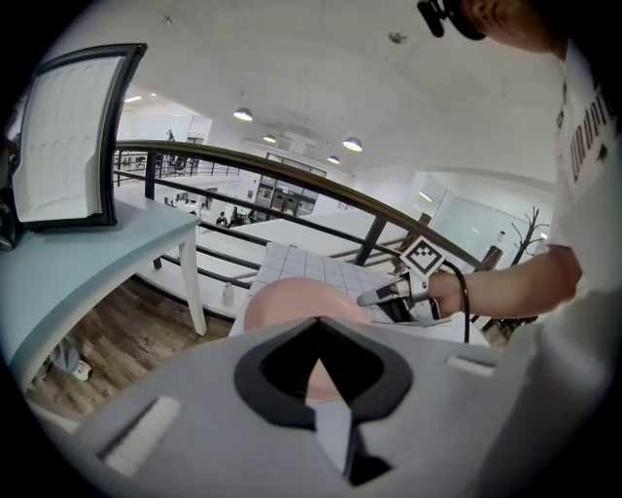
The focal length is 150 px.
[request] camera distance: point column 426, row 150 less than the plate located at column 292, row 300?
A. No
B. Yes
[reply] A
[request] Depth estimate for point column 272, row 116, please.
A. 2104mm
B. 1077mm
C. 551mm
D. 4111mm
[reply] D
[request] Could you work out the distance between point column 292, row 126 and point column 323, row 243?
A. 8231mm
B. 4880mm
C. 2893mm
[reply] B
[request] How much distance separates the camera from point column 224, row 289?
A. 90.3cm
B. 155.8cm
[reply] A
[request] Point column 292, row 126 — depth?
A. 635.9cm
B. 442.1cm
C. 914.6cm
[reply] B
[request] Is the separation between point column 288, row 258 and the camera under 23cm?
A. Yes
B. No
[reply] B
